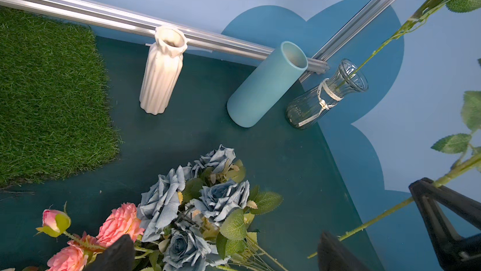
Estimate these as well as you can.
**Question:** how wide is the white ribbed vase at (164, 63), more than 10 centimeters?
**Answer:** no

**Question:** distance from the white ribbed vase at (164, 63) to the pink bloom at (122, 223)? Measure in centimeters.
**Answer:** 22.3 centimeters

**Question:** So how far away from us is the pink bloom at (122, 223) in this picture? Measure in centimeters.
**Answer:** 26.6 centimeters

